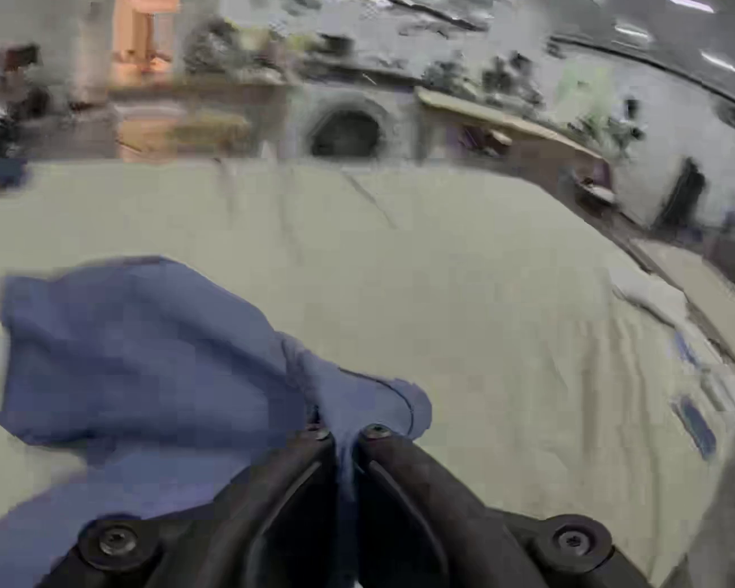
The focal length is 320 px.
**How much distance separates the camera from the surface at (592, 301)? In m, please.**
0.429 m

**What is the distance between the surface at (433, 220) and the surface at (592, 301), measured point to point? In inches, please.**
11.5 in

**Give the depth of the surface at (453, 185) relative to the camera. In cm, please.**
66.9 cm

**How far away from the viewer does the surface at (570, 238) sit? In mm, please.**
602 mm

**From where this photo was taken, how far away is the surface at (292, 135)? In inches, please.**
49.7 in

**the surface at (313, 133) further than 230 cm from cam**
no

